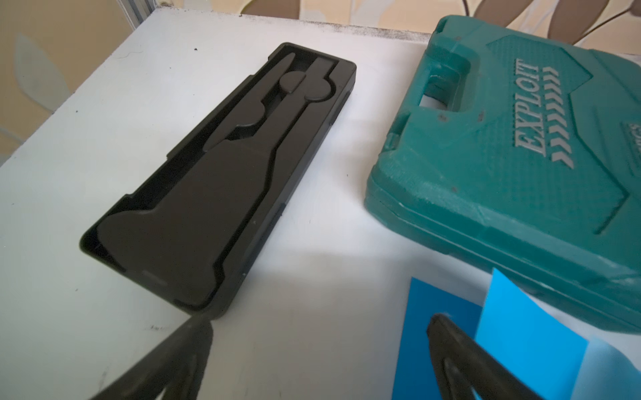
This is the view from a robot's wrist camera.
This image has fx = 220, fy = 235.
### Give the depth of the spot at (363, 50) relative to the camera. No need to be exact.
About 12 in

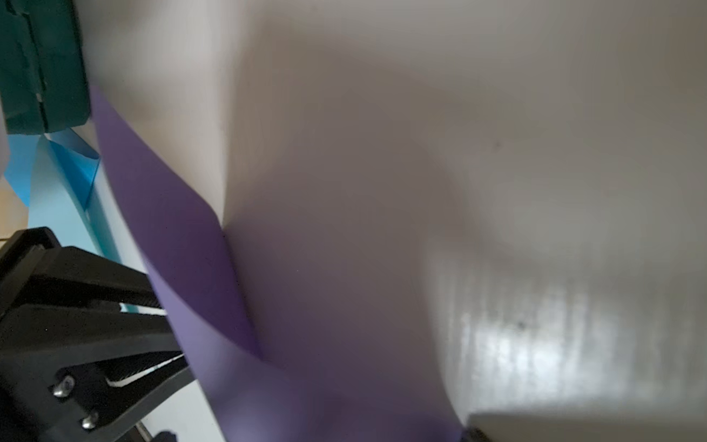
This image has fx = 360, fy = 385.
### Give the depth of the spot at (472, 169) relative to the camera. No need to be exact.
About 3 in

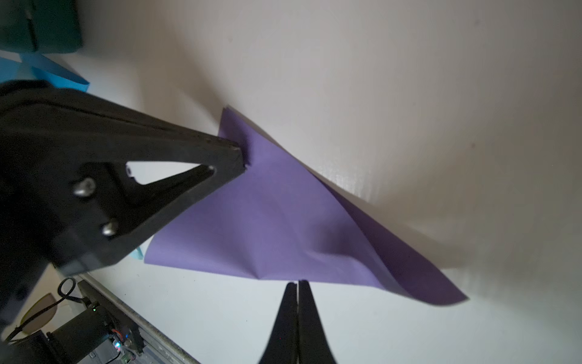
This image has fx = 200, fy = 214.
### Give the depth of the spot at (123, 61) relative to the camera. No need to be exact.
About 5 in

